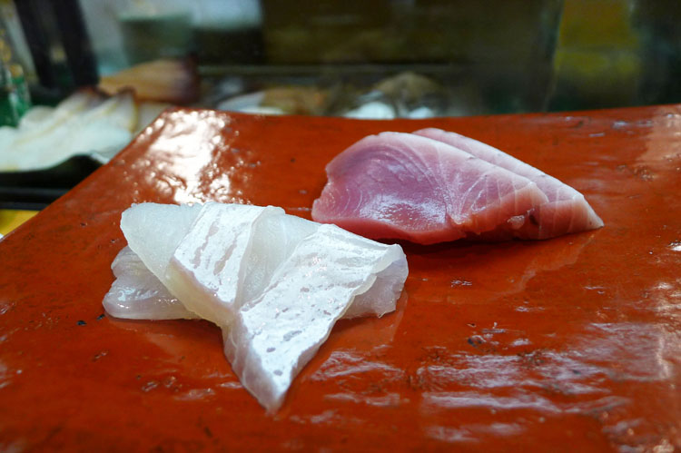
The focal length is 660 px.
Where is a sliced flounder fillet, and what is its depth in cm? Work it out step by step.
Location: (253, 282)
Edges: (114, 260), (395, 301)
Size in the image = √((395 - 114)² + (301 - 260)²) = 284 px
Physical size ≈ 7.5 cm
Distance = focal length × physical size / size in the image = 660 × 7.5 / 284 = 17.4 cm
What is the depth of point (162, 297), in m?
0.176
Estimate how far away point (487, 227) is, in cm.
19.5
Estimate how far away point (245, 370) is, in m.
0.156
